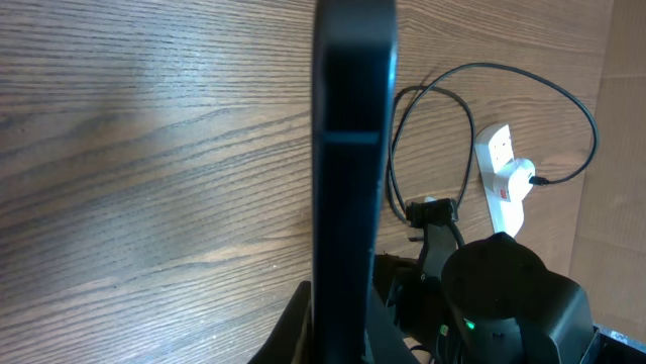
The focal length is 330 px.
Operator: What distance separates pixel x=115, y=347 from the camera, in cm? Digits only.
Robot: 25.3
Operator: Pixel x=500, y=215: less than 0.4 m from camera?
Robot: Nope
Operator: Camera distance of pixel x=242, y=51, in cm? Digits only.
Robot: 26.9
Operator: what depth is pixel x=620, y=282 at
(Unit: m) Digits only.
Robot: 0.776
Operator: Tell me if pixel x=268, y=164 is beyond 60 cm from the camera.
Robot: Nope
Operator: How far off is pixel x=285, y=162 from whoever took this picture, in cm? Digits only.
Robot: 31.0
